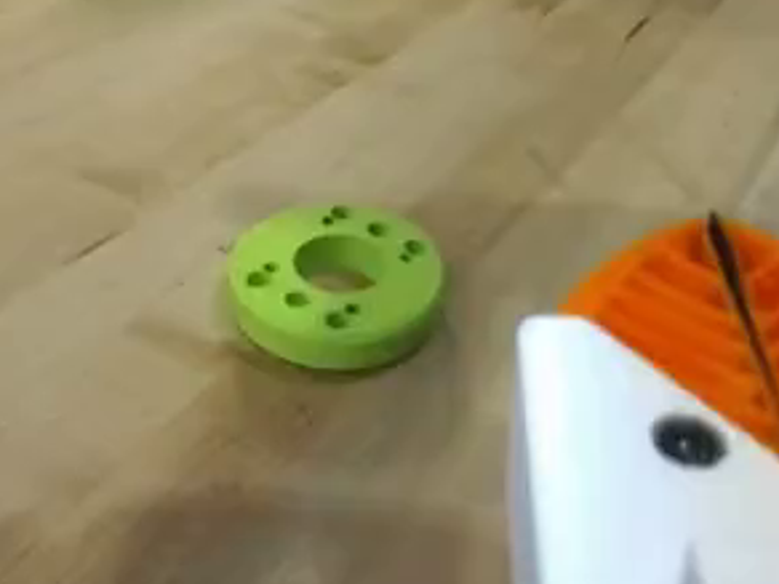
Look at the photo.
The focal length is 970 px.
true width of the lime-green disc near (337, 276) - 8.5 cm.
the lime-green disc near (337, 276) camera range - 42.3 cm.
